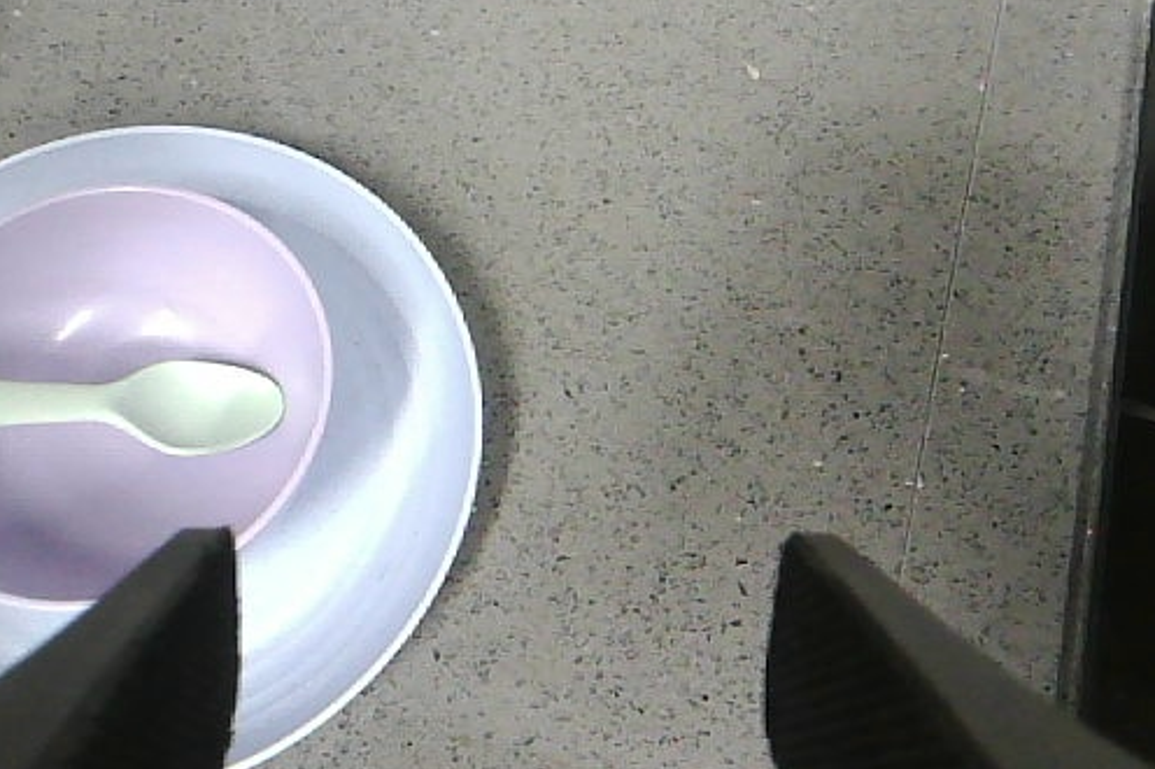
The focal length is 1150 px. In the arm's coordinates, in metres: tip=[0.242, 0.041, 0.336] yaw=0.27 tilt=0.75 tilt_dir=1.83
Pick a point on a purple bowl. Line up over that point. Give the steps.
Purple bowl: pixel (103, 283)
Going straight down, the gripper lands at: (483, 727)
Gap right in the image ~ -0.136 m
Gap up in the image ~ 0.145 m
Image right, in the arm's axes = (cos(yaw), sin(yaw)) = (cos(0.27), sin(0.27)) = (0.964, 0.267)
Image up, in the arm's axes = (-sin(yaw), cos(yaw)) = (-0.267, 0.964)
Move = gap right * image right + gap up * image up = -0.136 * (0.964, 0.267) + 0.145 * (-0.267, 0.964) = (-0.170, 0.103) m
Target = tip + move = (0.242, 0.041) + (-0.170, 0.103) = (0.072, 0.144) m
Length of the move = sqrt((-0.170)**2 + 0.103**2) = 0.199 m
Already lined up (within 0.02 m)? 0.199 >= 0.02, so no
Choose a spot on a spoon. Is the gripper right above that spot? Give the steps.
Spoon: pixel (192, 408)
Going straight down, the gripper lands at: (483, 727)
Gap right in the image ~ -0.099 m
Gap up in the image ~ 0.098 m
Image right, in the arm's axes = (cos(yaw), sin(yaw)) = (cos(0.27), sin(0.27)) = (0.964, 0.267)
Image up, in the arm's axes = (-sin(yaw), cos(yaw)) = (-0.267, 0.964)
Move = gap right * image right + gap up * image up = -0.099 * (0.964, 0.267) + 0.098 * (-0.267, 0.964) = (-0.122, 0.068) m
Target = tip + move = (0.242, 0.041) + (-0.122, 0.068) = (0.120, 0.109) m
Length of the move = sqrt((-0.122)**2 + 0.068**2) = 0.140 m
Lined up (within 0.02 m)? 0.140 >= 0.02, so no
